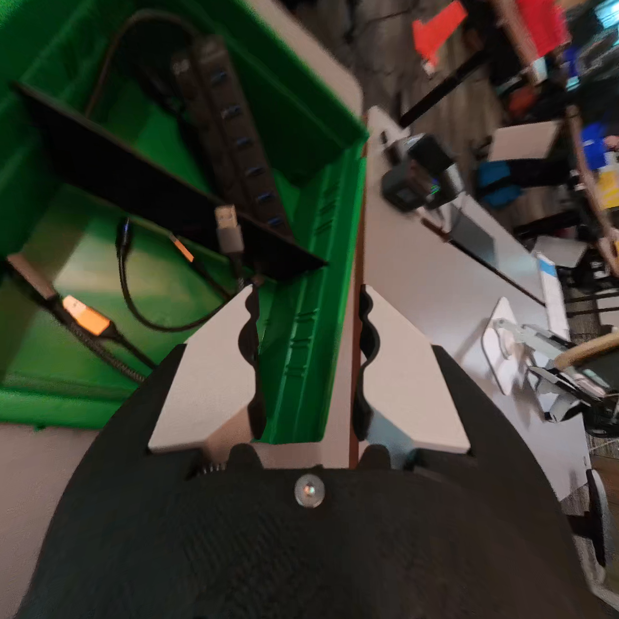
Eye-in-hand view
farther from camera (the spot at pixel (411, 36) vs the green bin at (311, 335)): The spot at pixel (411, 36).
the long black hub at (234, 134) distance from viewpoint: 0.212 m.
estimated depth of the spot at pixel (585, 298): 1.458 m.
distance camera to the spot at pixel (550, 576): 0.043 m.
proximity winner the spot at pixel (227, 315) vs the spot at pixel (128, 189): The spot at pixel (227, 315).
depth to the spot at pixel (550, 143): 2.252 m.
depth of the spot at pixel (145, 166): 0.155 m.
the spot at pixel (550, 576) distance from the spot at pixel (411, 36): 3.506 m.
